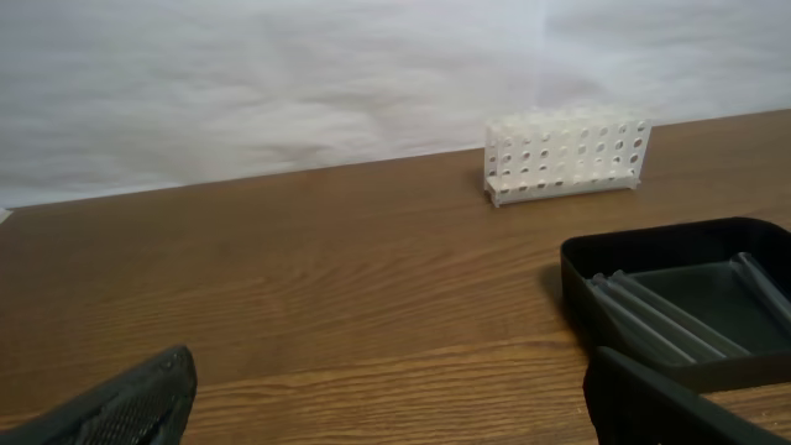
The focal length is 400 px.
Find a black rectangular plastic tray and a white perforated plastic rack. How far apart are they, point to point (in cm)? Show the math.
Black rectangular plastic tray: pixel (577, 293), depth ≈ 30.8 cm
White perforated plastic rack: pixel (567, 157), depth ≈ 45.6 cm
Offset in the image plane ≈ 14.2 cm
Depth offset = 45.6 - 30.8 = 14.8 cm
Distance = √(offset in the image plane² + depth offset²) = √(14.2² + 14.8²) = 20.5 cm
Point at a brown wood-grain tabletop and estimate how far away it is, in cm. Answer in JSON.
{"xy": [310, 272], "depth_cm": 40.4}
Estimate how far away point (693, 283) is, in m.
0.33
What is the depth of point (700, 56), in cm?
59.6
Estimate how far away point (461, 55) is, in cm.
56.5
